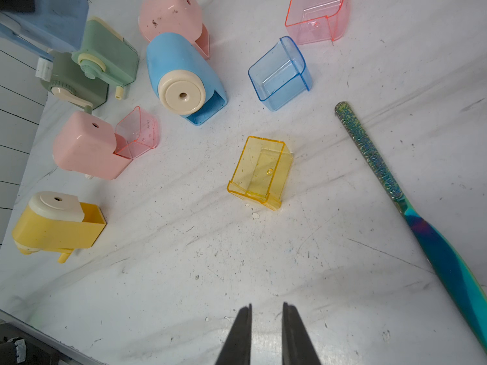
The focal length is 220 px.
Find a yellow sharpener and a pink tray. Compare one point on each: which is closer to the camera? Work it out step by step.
Yellow sharpener: at (56, 228), depth ≈ 28.6 cm
Pink tray: at (316, 20), depth ≈ 24.9 cm
Depths: 24.9 < 28.6
Closer: pink tray
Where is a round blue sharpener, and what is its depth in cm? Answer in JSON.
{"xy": [173, 57], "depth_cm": 22.2}
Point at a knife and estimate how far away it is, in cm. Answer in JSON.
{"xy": [436, 235], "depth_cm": 16.6}
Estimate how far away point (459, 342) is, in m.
0.15
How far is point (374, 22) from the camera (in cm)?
22.7
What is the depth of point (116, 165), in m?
0.34
